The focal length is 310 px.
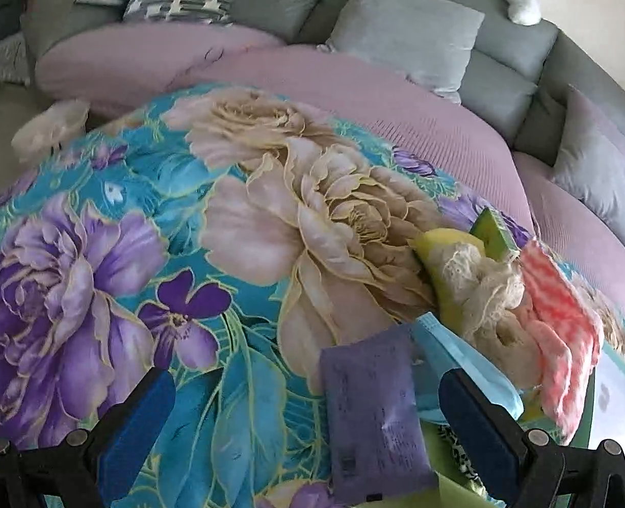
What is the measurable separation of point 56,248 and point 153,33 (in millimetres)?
819

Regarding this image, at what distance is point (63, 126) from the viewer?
0.591 m

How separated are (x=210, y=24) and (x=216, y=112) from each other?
0.738 metres

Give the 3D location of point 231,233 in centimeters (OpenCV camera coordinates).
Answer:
(-6.4, -1.7, 24.4)

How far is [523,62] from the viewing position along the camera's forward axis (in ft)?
2.362

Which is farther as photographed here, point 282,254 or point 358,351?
point 282,254

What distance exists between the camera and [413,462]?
128mm

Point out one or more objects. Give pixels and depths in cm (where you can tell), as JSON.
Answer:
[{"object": "pink-and-white zigzag fleece cloth", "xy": [562, 339]}, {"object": "flat purple plastic packet", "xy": [373, 426], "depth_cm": 14.6}, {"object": "light blue crumpled cloth", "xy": [465, 354], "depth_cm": 15.0}, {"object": "floral teal blanket", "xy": [113, 247], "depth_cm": 20.8}]

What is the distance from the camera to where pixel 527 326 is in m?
0.184

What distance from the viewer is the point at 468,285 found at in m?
0.195

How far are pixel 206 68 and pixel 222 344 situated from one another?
588 millimetres

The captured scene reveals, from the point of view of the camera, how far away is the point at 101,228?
0.215 m

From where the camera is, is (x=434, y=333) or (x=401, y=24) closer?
(x=434, y=333)

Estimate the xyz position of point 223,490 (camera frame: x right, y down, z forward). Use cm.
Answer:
(-4.9, 12.9, 13.1)

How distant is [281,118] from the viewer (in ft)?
1.266

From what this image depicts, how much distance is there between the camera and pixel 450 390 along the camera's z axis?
0.094 m

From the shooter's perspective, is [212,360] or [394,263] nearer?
[212,360]

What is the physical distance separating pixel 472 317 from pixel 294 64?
0.625 m
